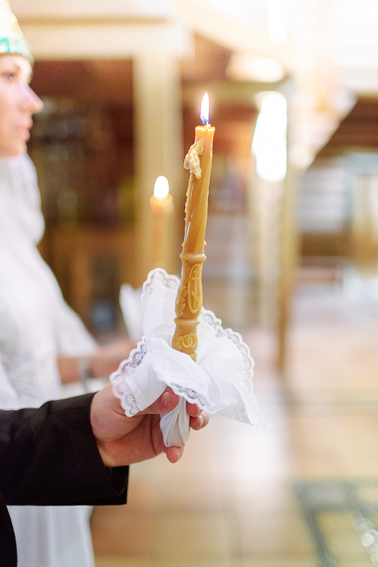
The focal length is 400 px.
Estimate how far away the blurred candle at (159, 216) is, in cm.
56.8
